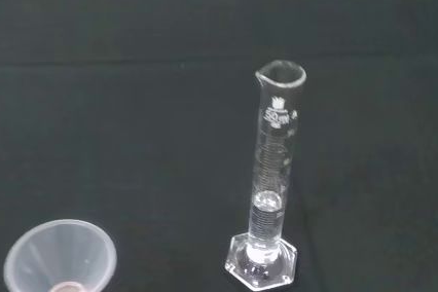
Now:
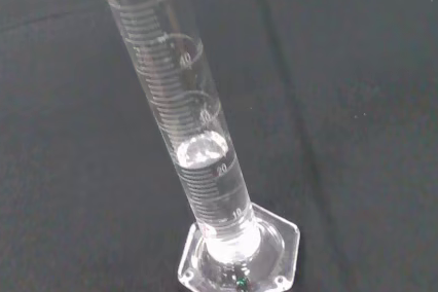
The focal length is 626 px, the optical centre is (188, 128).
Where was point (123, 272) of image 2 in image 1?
[189, 259]
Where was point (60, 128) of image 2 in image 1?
[132, 153]
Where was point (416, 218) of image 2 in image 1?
[361, 255]
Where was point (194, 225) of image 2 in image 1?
[234, 237]
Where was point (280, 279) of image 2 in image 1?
[285, 277]
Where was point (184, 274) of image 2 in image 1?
[229, 265]
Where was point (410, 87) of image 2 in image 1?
[363, 175]
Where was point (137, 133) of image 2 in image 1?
[189, 168]
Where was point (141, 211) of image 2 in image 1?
[196, 222]
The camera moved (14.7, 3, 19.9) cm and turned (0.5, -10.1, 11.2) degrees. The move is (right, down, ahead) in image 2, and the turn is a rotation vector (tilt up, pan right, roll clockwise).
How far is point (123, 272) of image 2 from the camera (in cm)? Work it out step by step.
Same point in image 1: (189, 259)
Lens distortion: small
Without the rotation = (189, 259) rotated by (-0.5, 10.1, -11.2) degrees = (327, 254)
Parallax in x = 327 - 123 = 204 px
Pixels from centre = 327 - 188 = 139 px
Depth = (focal length × move right - pixels from centre × move ahead) / parallax = (626 × 14.7 - 139 × 19.9) / 204 = (9202.2 - 2766.1) / 204 = 6436.1 / 204 = 31.5 cm
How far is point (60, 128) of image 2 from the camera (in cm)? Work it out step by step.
Same point in image 1: (132, 153)
Lens distortion: small
Without the rotation = (132, 153) rotated by (-0.5, 10.1, -11.2) degrees = (248, 158)
Parallax in x = 248 - 60 = 188 px
Pixels from centre = 248 - 188 = 60 px
Depth = (focal length × move right - pixels from centre × move ahead) / parallax = (626 × 14.7 - 60 × 19.9) / 188 = (9202.2 - 1194) / 188 = 8008.2 / 188 = 42.6 cm
